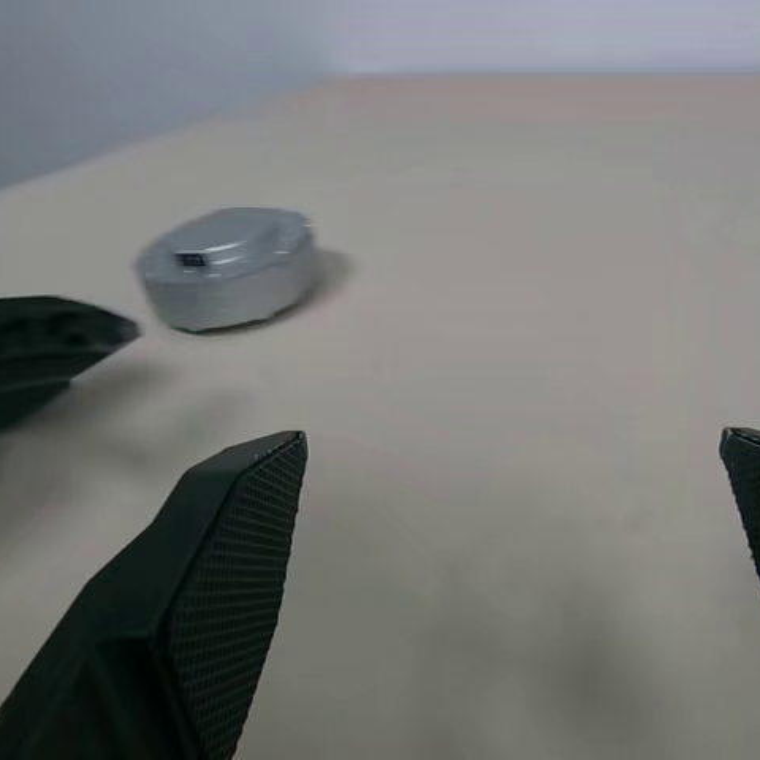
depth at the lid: 30.1 centimetres
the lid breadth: 8.6 centimetres
